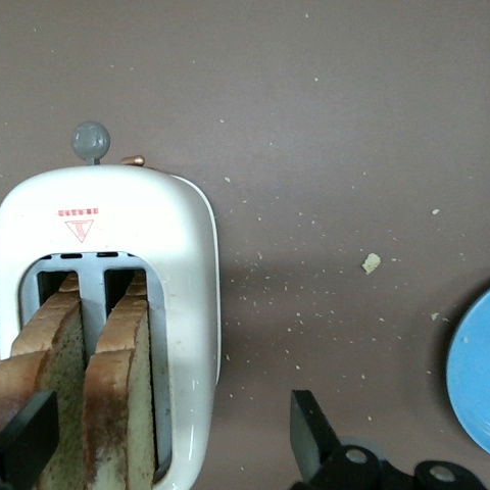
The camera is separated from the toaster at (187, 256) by 23 centimetres.
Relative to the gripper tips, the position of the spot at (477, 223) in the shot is higher.
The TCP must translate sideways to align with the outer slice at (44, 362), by 6 centimetres left.
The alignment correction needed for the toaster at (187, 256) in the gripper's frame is 0 centimetres right and 5 centimetres up.
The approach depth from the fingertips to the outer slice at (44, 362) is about 2 centimetres.
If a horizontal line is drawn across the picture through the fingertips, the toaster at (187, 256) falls above it.
